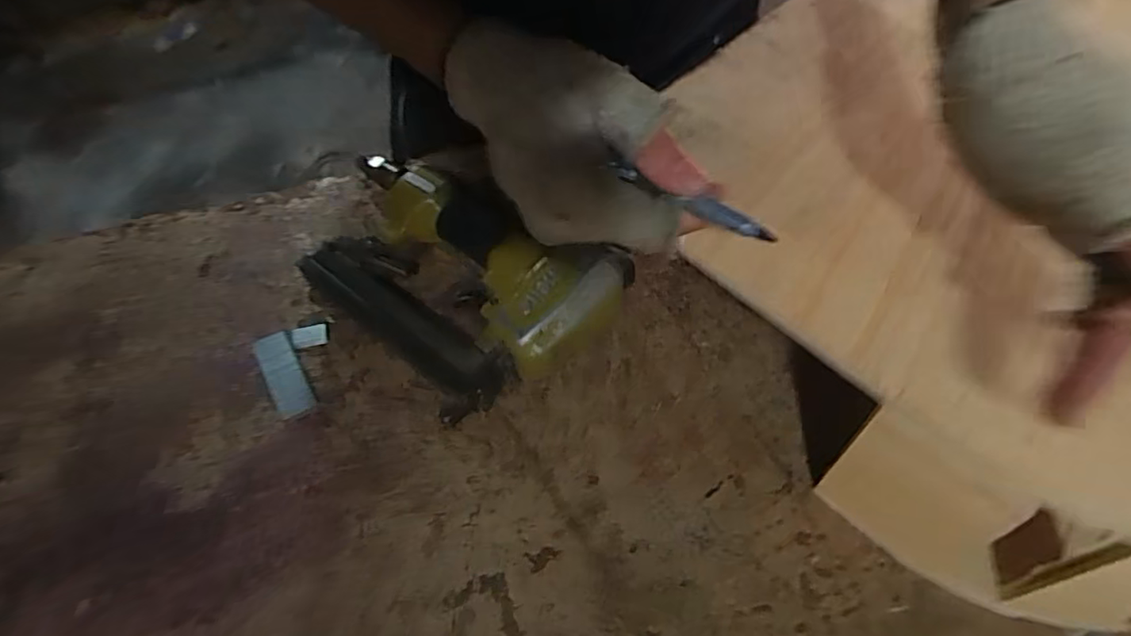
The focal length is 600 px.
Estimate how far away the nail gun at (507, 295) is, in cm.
44.1
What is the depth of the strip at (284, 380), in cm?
41.6
